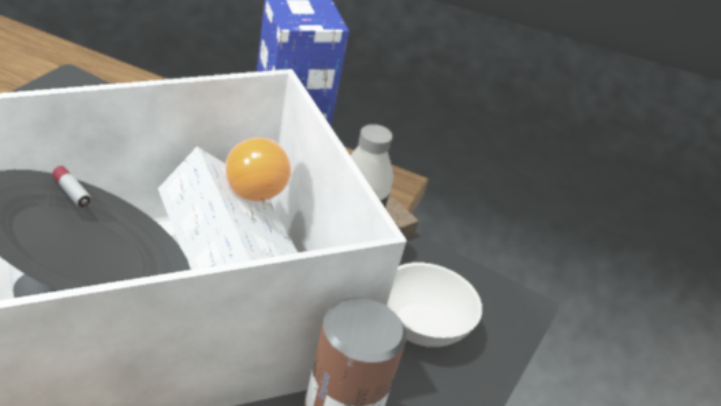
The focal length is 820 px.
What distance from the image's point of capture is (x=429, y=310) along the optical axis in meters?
0.838

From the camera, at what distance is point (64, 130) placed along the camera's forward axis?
2.481ft

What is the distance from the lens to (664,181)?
2568mm

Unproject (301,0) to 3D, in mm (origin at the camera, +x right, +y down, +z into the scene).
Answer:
(-62, -207, 855)

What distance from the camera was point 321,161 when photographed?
0.776 meters

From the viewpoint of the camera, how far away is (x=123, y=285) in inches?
22.17

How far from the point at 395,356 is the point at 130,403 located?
0.714ft

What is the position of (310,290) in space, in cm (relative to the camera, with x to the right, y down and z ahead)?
(-3.9, 6.9, 64.8)

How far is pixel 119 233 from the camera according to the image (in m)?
0.741

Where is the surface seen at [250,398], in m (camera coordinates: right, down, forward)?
(-0.096, 0.171, 0.709)

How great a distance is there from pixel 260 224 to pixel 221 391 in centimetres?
16.8

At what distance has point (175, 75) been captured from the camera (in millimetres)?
2555

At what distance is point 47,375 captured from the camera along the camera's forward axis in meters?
0.586

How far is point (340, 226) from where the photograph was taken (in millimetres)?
755
